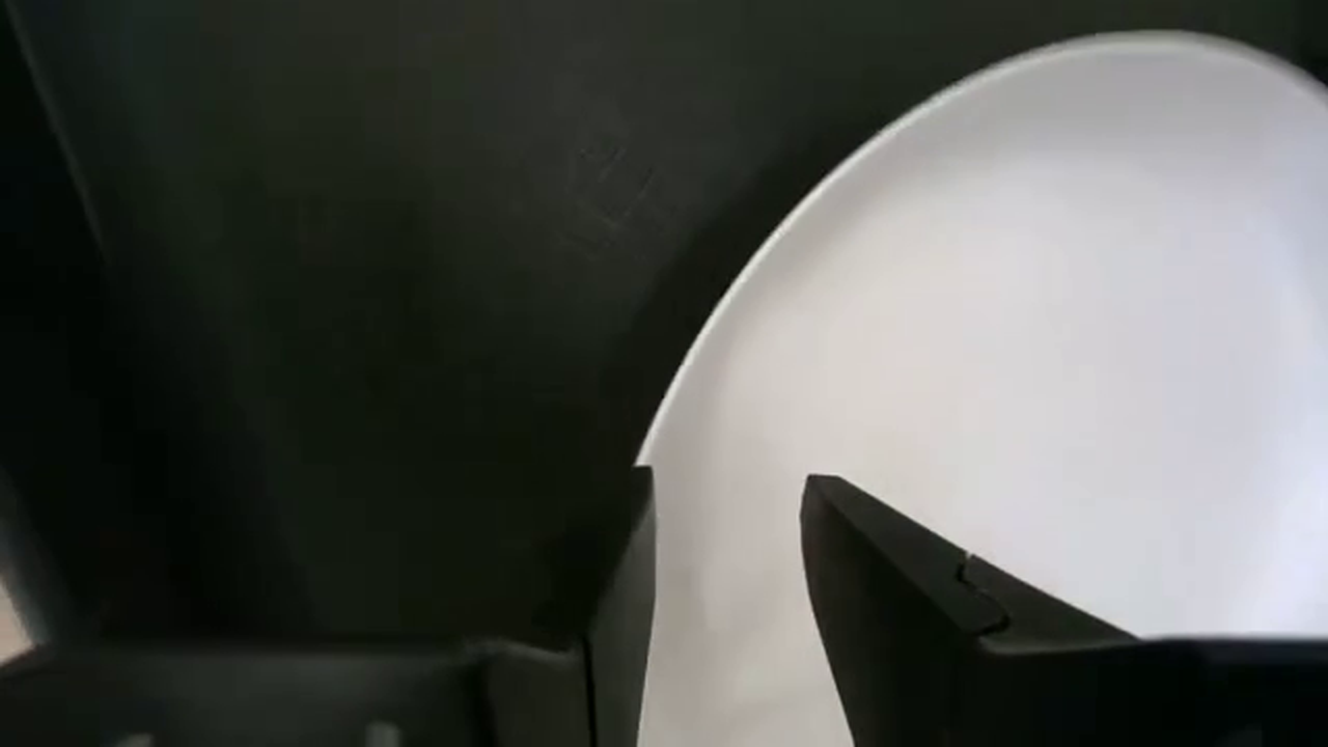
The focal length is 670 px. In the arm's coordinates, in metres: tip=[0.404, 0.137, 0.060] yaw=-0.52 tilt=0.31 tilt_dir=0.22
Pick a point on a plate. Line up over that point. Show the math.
Plate: at (1011, 341)
Spot straight below the gripper: (662, 430)
Gap right in the image: about 0.104 m
Gap up in the image: about 0.018 m
Image right, in the arm's axes = (cos(yaw), sin(yaw)) = (cos(-0.52), sin(-0.52)) = (0.868, -0.497)
Image up, in the arm's axes = (-sin(yaw), cos(yaw)) = (0.497, 0.868)
Move = gap right * image right + gap up * image up = 0.104 * (0.868, -0.497) + 0.018 * (0.497, 0.868) = (0.099, -0.036) m
Goal = tip + move = (0.404, 0.137) + (0.099, -0.036) = (0.503, 0.101) m
Distance to move = sqrt(0.099^2 + (-0.036)^2) = 0.105 m
Lined up already (within 0.02 m)? 0.105 >= 0.02, so no
